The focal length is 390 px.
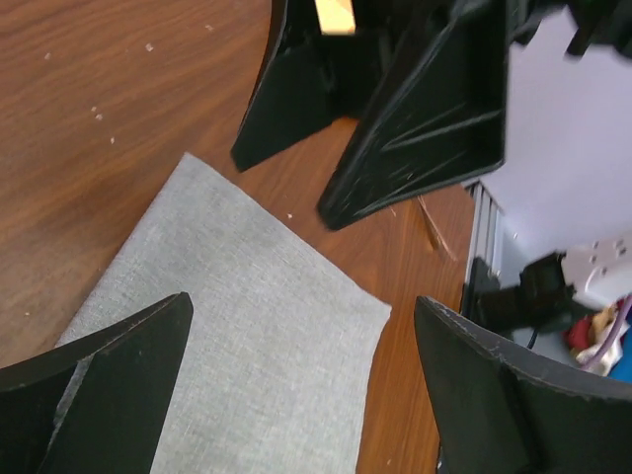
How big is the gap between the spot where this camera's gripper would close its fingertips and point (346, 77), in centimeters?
13.7

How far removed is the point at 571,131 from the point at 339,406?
59.4 centimetres

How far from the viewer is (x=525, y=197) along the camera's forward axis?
2.421 feet

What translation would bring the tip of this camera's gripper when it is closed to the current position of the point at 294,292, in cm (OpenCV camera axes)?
(-1.7, 2.3, 20.3)

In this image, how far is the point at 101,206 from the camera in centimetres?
26.2

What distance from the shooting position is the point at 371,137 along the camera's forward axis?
0.147 metres

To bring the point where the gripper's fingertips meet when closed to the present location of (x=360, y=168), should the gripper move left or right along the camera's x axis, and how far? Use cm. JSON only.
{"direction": "right", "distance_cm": 2.3}

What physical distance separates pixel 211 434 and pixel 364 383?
0.521 feet

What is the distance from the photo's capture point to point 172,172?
30.9 centimetres

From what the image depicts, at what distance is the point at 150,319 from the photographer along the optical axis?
0.371 feet

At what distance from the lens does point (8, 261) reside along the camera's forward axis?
0.712ft

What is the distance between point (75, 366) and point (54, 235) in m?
0.198

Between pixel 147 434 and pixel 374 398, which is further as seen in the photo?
pixel 374 398

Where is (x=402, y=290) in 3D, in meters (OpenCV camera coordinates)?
(0.097, 0.062, 0.469)

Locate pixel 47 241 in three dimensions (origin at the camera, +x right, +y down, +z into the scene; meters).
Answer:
(-0.169, 0.001, 0.234)

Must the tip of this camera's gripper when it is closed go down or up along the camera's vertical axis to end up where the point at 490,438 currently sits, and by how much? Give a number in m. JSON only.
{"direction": "down", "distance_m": 0.019}

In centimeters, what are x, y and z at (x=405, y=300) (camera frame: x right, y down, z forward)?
(10.1, 7.3, 46.8)

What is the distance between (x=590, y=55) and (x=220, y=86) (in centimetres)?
53.5

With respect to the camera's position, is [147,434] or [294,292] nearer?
[147,434]

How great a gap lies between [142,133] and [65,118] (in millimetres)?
52

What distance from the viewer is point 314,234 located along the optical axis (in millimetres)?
398

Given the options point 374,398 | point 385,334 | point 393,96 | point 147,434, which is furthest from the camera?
point 385,334

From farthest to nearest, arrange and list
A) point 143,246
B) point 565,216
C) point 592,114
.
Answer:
point 565,216
point 592,114
point 143,246

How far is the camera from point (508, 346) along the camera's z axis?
0.310 ft

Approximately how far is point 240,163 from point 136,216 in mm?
106

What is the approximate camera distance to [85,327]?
22.8 centimetres

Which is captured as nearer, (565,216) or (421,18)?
(421,18)
